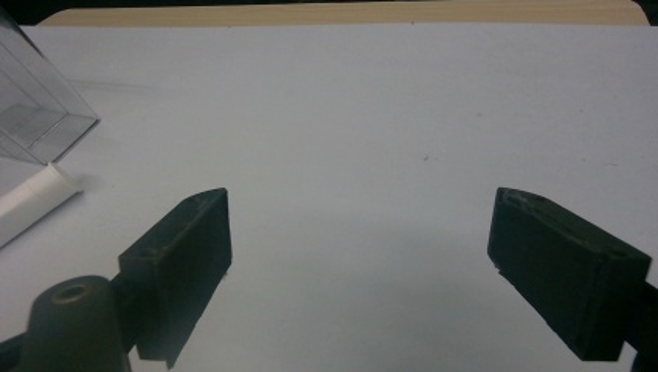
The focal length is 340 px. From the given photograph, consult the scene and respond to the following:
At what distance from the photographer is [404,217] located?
7.31 inches

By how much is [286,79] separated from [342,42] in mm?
68

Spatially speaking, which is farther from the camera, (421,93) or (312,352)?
(421,93)

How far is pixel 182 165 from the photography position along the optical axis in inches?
9.53

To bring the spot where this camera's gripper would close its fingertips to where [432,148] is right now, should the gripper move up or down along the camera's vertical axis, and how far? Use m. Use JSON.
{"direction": "up", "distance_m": 0.030}

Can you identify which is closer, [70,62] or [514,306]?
[514,306]

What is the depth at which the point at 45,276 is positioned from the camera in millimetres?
200

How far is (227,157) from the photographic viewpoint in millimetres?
239

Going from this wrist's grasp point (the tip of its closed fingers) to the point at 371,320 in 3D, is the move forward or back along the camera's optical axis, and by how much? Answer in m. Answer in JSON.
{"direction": "forward", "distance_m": 0.042}

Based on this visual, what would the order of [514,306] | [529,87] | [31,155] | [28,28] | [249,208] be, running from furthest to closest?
[28,28] → [31,155] → [529,87] → [249,208] → [514,306]

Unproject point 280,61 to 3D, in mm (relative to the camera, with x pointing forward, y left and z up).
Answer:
(309, 44, 114)

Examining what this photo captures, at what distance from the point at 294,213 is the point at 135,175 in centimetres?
12.9

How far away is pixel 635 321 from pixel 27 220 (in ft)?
0.991

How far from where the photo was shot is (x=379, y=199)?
0.196 meters

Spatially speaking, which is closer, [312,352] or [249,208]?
[312,352]

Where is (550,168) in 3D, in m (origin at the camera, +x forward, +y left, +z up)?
(0.191, -0.126, 0.010)

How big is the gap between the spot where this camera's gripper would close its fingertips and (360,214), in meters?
0.080

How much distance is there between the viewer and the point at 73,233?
8.59 inches

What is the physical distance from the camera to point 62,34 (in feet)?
1.447

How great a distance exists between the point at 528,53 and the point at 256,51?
23.5 cm

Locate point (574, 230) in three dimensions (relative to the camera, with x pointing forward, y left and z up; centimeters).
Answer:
(7.2, -5.3, -1.0)

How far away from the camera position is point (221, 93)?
0.291 metres

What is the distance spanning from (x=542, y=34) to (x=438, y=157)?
0.528 feet

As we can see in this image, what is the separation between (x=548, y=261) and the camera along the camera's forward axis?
7.6 cm

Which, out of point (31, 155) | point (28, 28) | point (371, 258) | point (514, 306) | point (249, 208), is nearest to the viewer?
point (514, 306)

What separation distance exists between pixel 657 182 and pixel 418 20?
25.2cm

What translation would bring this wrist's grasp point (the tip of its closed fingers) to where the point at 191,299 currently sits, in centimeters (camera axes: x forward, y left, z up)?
(-3.9, 3.9, -1.8)
